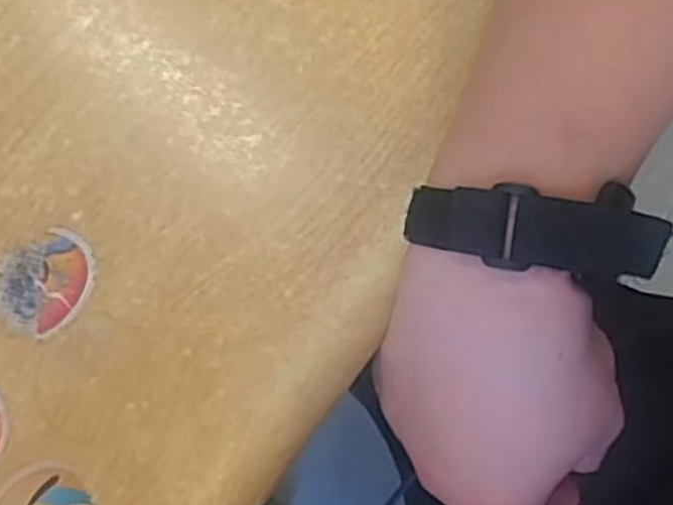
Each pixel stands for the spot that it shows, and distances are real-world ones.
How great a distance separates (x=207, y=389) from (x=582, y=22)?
0.183 meters

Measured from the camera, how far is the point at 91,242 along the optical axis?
29.2cm

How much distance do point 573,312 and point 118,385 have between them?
0.532 ft

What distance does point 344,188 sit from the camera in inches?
11.79

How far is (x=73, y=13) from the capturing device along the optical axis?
31.3cm

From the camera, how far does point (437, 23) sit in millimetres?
317

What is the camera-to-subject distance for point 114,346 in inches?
11.14

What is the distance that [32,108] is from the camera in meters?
0.304

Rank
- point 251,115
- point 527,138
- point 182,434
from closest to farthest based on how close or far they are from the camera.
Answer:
point 527,138, point 182,434, point 251,115

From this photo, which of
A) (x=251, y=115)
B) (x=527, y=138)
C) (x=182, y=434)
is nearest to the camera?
(x=527, y=138)

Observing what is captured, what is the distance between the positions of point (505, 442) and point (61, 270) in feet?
0.574

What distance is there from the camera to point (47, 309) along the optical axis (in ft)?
0.939

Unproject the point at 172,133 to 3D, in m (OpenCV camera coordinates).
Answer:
(-0.067, -0.049, 0.301)

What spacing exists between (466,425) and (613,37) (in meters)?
0.140

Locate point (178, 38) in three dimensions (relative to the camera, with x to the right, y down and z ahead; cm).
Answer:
(-6.7, -9.0, 31.0)

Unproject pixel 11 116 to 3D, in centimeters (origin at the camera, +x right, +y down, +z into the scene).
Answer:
(-13.4, -5.6, 30.3)

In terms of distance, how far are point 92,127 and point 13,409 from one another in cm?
11.2

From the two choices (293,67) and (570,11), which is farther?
(293,67)

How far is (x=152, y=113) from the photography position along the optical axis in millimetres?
303

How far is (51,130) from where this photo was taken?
302 millimetres

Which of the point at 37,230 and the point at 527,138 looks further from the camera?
the point at 37,230
